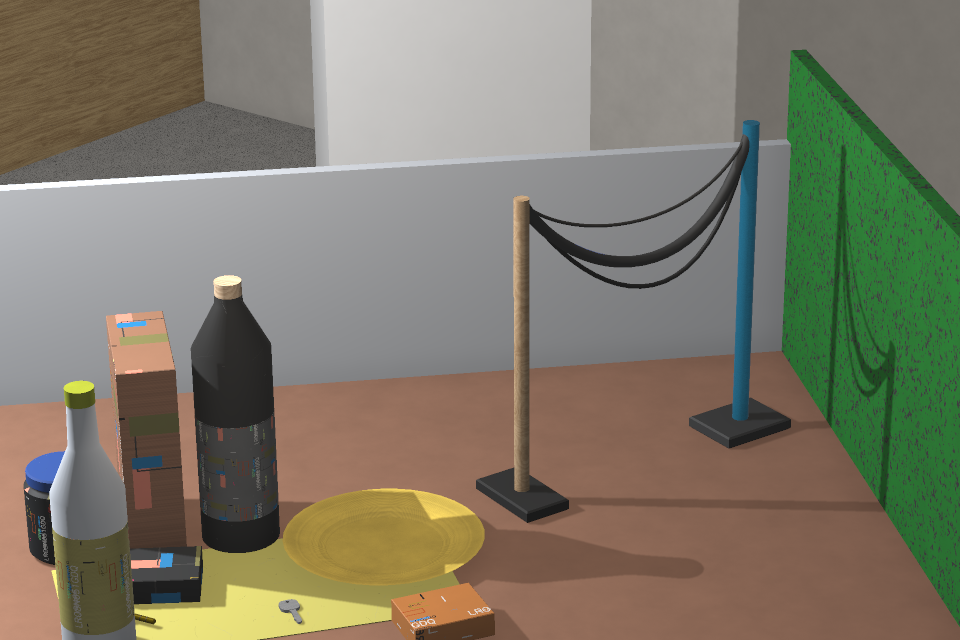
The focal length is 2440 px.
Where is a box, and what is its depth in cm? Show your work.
Pixel: (443, 615)
Edges: (391, 611), (492, 611)
Size in the image = 492 - 391 = 101 px
Real size ≈ 10.7 cm
Depth = focal length · real size / size in the image = 2440 · 10.7 / 101 = 258.5 cm
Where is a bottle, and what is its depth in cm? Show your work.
Pixel: (235, 426)
Edges: (227, 275), (240, 552)
Size in the image = √((240 - 227)² + (552 - 275)²) = 277 px
Real size ≈ 31.8 cm
Depth = focal length · real size / size in the image = 2440 · 31.8 / 277 = 280.1 cm
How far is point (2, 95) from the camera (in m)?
6.074
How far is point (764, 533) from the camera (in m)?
2.759
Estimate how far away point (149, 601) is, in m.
2.622
